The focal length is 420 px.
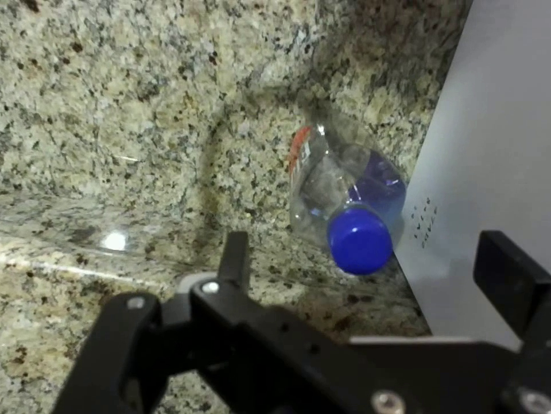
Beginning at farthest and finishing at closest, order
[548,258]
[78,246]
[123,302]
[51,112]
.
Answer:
[51,112] > [78,246] > [548,258] > [123,302]

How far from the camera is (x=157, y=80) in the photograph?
0.347m

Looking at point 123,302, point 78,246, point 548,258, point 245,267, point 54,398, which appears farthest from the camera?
point 54,398

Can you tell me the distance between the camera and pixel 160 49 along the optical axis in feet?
1.108

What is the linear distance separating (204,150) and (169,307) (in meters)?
0.265

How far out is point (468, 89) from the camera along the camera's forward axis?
0.292 m

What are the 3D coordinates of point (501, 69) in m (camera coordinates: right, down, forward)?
(0.137, -0.083, 0.251)

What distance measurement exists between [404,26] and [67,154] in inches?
11.88

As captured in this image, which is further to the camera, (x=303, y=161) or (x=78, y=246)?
(x=78, y=246)

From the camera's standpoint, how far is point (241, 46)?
0.335m

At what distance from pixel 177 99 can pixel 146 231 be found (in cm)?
11.3

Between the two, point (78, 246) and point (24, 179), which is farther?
point (24, 179)

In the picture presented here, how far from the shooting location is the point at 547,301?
10.3 cm

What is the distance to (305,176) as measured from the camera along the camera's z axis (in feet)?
0.839

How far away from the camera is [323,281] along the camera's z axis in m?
0.335

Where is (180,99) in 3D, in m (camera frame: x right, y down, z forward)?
(-0.079, -0.089, 0.351)

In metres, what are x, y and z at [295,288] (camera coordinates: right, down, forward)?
(0.014, 0.059, 0.302)

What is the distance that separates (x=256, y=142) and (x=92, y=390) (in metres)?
0.297

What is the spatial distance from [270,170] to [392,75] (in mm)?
129

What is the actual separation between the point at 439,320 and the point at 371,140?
0.525 feet

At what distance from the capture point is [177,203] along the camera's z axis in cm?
38.6

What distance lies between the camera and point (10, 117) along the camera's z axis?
360mm

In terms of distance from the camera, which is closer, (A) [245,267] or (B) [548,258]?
(A) [245,267]
